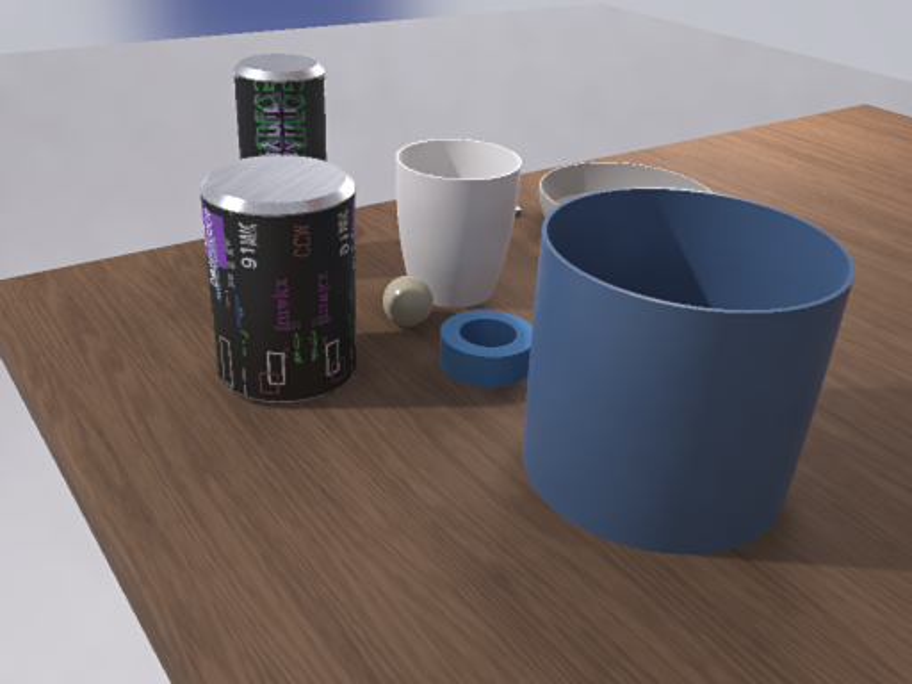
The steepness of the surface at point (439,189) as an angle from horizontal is 89 degrees.
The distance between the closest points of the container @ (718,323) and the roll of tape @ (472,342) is 29 mm.
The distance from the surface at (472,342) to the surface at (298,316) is 121 mm.
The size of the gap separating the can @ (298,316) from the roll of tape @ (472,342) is 46 mm.
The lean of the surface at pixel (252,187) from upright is 90 degrees.
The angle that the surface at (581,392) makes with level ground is 89 degrees.
